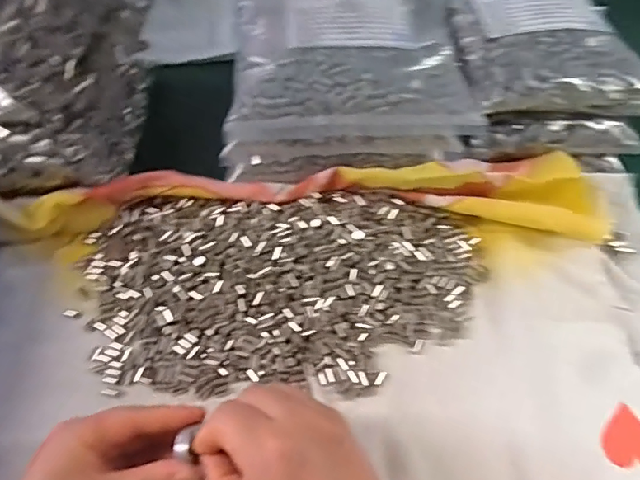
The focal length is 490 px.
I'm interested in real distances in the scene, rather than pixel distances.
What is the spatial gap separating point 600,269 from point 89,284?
398mm

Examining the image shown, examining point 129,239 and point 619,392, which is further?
point 129,239

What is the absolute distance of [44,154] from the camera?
343mm

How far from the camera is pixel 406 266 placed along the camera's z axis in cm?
39.1

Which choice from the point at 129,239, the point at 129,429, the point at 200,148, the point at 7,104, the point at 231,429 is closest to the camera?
the point at 231,429

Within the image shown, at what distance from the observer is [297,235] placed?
0.387 metres

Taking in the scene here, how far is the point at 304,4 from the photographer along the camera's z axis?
403mm

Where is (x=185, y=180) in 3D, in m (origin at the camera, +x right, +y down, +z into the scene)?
(-0.111, -0.049, 0.399)

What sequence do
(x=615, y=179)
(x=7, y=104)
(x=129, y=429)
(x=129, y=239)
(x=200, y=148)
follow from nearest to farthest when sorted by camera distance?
1. (x=129, y=429)
2. (x=7, y=104)
3. (x=129, y=239)
4. (x=615, y=179)
5. (x=200, y=148)

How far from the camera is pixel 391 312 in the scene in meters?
0.372

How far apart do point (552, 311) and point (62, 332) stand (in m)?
0.368

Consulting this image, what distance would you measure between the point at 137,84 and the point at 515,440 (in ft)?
1.482

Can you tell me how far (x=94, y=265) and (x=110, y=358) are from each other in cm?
8.5

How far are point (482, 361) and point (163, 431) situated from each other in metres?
0.221

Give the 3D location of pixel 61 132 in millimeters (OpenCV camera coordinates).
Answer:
(-186, -77, 342)

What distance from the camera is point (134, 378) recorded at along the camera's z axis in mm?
338

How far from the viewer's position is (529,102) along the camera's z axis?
39.5 centimetres

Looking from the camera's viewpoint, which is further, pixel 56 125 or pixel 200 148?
pixel 200 148

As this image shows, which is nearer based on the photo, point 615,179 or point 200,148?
point 615,179

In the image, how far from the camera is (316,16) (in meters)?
0.397

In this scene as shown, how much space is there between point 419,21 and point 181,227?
0.886 feet

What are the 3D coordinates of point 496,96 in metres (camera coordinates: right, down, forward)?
(0.133, -0.108, 0.390)

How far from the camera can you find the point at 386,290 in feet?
1.242
